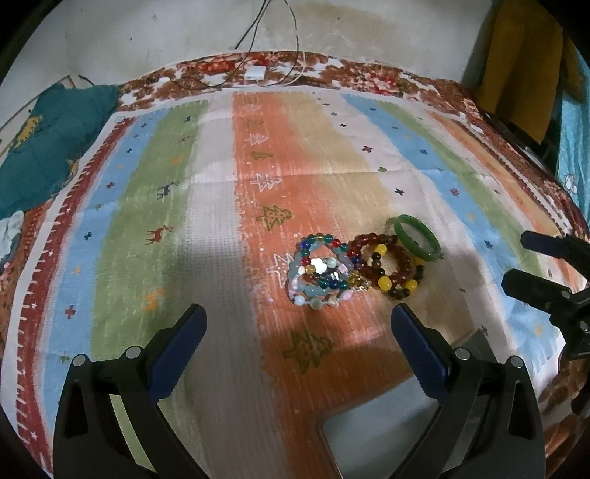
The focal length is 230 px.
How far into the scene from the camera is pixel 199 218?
0.25m

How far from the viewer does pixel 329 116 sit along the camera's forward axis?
45.8cm

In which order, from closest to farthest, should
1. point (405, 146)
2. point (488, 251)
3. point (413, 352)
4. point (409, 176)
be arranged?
point (413, 352) < point (488, 251) < point (409, 176) < point (405, 146)

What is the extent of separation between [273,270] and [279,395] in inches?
4.61

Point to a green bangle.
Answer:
(417, 238)

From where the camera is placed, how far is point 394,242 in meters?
0.25

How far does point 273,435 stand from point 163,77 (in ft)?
3.38

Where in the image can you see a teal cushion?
(44, 144)

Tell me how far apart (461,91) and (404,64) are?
339 millimetres

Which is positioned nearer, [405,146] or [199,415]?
[199,415]

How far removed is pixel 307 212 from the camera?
0.891 feet

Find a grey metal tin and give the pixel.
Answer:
(372,439)

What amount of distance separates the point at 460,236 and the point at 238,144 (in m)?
0.39

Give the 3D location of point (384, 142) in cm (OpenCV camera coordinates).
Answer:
(17.5, -20.9, 40.9)

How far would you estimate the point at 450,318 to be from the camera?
0.20 metres

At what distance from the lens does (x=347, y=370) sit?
0.17 meters

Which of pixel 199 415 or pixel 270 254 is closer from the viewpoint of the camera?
pixel 199 415

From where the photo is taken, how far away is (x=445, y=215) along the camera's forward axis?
295 millimetres

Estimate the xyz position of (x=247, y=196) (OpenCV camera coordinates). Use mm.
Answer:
(-65, -59, 278)

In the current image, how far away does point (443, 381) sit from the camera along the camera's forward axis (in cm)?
5.4
